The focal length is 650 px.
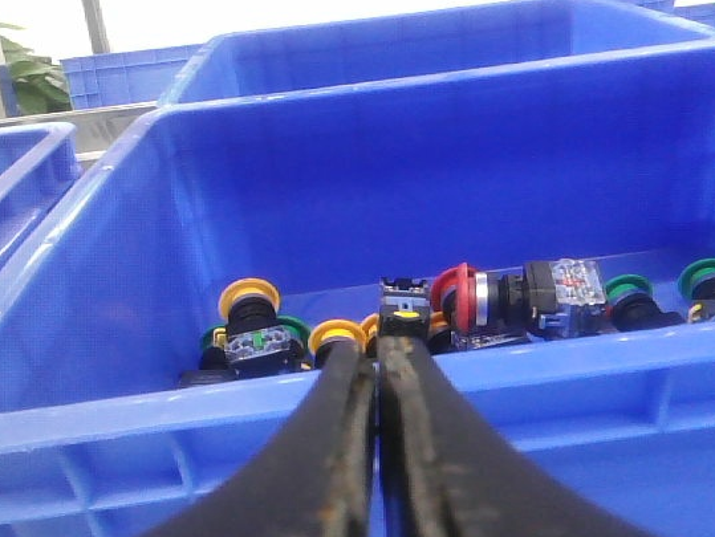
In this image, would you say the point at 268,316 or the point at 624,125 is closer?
the point at 268,316

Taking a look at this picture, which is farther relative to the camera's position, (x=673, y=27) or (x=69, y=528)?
(x=673, y=27)

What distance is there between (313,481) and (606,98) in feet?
1.44

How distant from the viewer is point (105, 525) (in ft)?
0.64

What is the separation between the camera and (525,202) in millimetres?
485

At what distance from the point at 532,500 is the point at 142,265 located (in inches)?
13.01

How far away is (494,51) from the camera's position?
0.75 meters

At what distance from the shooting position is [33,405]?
23.8 cm

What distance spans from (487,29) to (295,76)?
0.23 metres

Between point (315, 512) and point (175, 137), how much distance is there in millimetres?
410

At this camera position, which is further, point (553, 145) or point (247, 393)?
point (553, 145)

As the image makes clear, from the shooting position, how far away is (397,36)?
736mm

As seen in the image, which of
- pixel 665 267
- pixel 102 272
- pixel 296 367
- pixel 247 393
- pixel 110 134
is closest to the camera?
pixel 247 393

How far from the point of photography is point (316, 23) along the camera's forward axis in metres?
0.73

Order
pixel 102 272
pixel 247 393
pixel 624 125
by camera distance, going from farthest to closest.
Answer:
pixel 624 125 > pixel 102 272 > pixel 247 393

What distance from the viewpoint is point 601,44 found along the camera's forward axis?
25.89 inches

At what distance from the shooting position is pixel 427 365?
11.6cm

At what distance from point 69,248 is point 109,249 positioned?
42 mm

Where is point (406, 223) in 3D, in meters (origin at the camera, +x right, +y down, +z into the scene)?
(0.037, -0.034, 0.488)

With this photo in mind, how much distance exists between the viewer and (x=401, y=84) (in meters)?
0.44

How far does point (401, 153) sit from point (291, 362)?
0.579 ft

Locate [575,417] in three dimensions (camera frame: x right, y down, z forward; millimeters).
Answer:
(61, 42, 185)

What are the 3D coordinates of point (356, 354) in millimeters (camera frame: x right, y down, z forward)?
(0, 16, 125)
